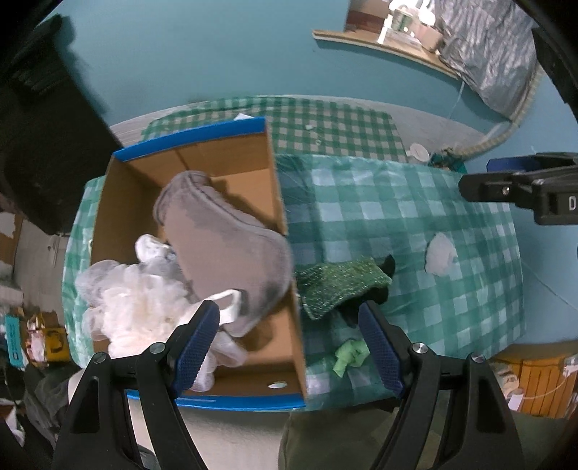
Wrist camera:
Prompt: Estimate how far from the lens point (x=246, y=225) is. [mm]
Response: 213 millimeters.

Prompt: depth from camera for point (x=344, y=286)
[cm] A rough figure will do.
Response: 24 centimeters.

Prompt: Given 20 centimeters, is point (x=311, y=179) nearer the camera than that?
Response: No.

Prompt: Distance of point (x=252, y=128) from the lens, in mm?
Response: 243 millimeters.

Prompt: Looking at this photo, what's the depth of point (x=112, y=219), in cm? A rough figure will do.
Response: 22 centimeters.

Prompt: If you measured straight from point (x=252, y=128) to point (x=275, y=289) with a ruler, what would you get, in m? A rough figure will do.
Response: 0.19 meters.

